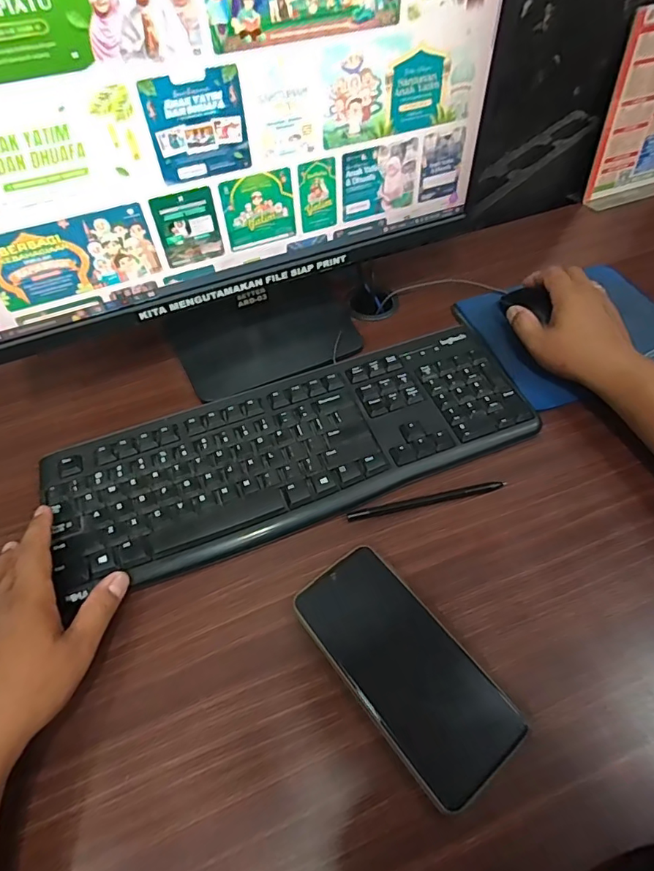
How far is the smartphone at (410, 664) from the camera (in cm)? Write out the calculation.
Edges: (330, 567), (491, 777)
Physical size across the view: about 18.4 cm
Size in pixels = sqrt((491 - 330)^2 + (777 - 567)^2) = 265 px
Focal length: about 480 px
Depth = focal length * physical size / size in pixels = 480 * 18.4 / 265 = 33.3 cm
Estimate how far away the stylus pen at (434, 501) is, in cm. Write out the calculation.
Edges: (346, 517), (505, 484)
Physical size across the view: about 14.0 cm
Size in pixels = sqrt((505 - 346)^2 + (517 - 484)^2) = 162 px
Depth = focal length * physical size / size in pixels = 480 * 14.0 / 162 = 41.5 cm
